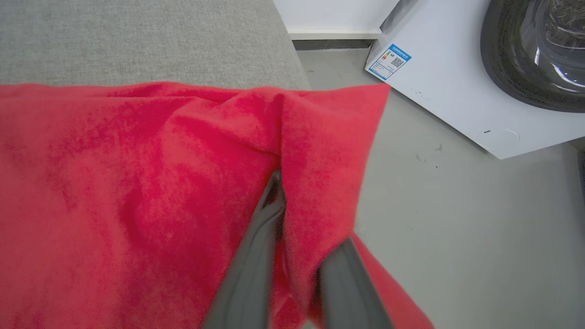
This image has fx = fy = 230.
The real-world distance between the spot at pixel (282,83) and the spot at pixel (290,71) is approximately 2 centimeters.
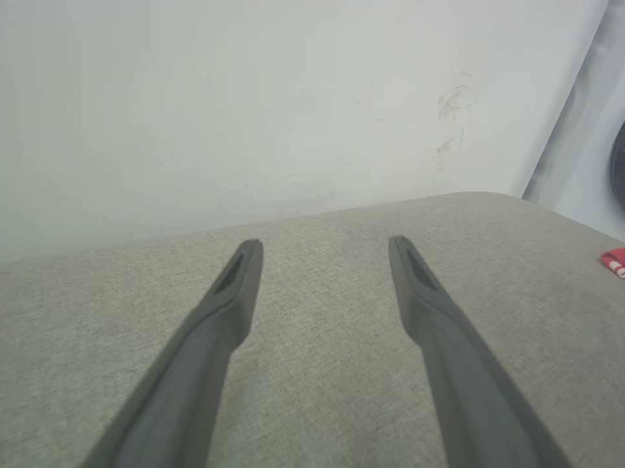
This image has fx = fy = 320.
The real-world distance between the spot at pixel (333,159) and the pale wall at pixel (186,97) is approximately 24 centimeters.
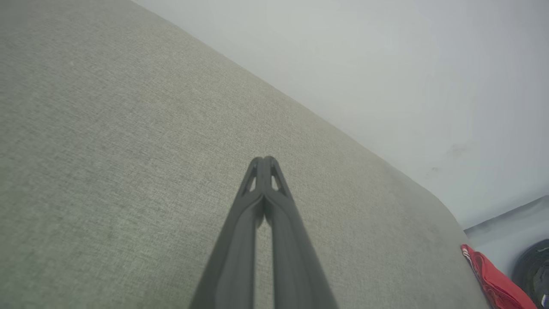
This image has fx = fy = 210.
The real-world distance between the spot at pixel (404,50) and the garment at pixel (493,281) is approximately 56 centimeters.
